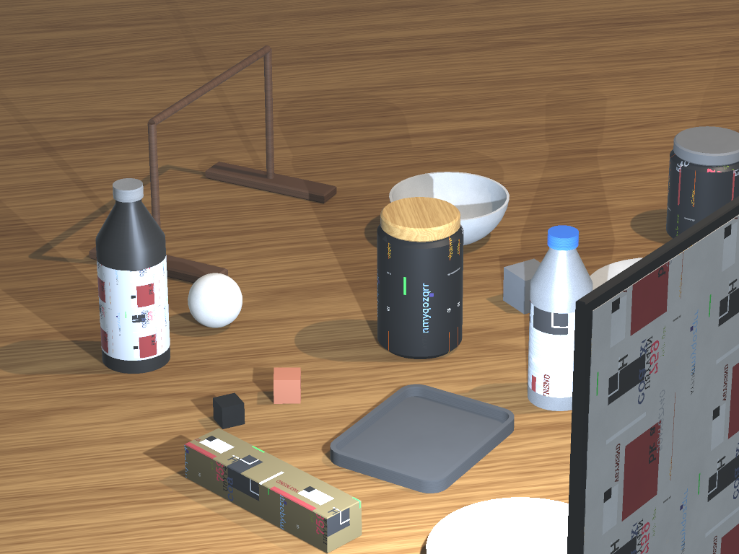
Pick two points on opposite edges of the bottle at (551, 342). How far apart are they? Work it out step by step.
Real span ≈ 18.6 cm
Opposite edges: (540, 407), (571, 226)
Apparent span = √((571 − 540)² + (407 − 226)²) = 184 px
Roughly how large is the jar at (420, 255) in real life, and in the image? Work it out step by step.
Real span ≈ 16.4 cm
Opposite edges: (420, 197), (420, 358)
Apparent span = 358 − 197 = 161 px
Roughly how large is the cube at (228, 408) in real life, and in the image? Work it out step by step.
Real span ≈ 3.2 cm
Opposite edges: (225, 394), (232, 426)
Apparent span = √((232 − 225)² + (426 − 394)²) = 33 px
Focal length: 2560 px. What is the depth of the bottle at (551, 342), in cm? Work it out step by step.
Distance = focal length × real span / apparent span = 2560 × 18.6 / 184 = 258.8 cm
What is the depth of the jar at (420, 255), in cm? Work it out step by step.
Distance = focal length × real span / apparent span = 2560 × 16.4 / 161 = 260.8 cm
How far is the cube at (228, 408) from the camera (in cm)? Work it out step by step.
Distance = focal length × real span / apparent span = 2560 × 3.2 / 33 = 248.2 cm
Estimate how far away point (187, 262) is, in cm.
278.7
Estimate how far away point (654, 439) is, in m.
1.839
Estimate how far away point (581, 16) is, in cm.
351.6
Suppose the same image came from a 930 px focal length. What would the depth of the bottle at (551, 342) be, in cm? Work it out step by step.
Distance = focal length × real span / apparent span = 930 × 18.6 / 184 = 94.0 cm
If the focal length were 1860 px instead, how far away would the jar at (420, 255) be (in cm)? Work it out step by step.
Distance = focal length × real span / apparent span = 1860 × 16.4 / 161 = 189.5 cm
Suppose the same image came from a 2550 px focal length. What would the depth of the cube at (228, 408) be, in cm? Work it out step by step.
Distance = focal length × real span / apparent span = 2550 × 3.2 / 33 = 247.3 cm
